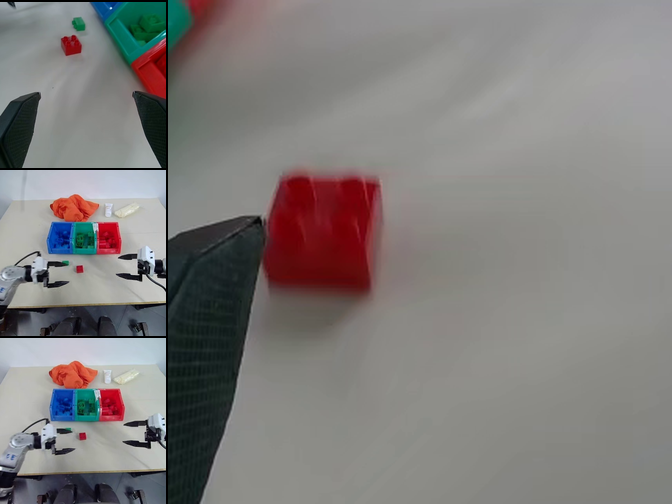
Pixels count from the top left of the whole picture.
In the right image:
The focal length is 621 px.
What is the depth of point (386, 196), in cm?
21.0
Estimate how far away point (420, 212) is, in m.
0.20
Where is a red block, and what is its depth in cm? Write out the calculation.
Position in the image: (325, 232)
Edges: (317, 290), (327, 176)
Span in pixels = √((327 − 317)² + (290 − 176)²) = 114 px
Actual span ≈ 3.5 cm
Distance from the camera = focal length × actual span / span in pixels = 621 × 3.5 / 114 = 19.1 cm
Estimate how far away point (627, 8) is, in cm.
28.7
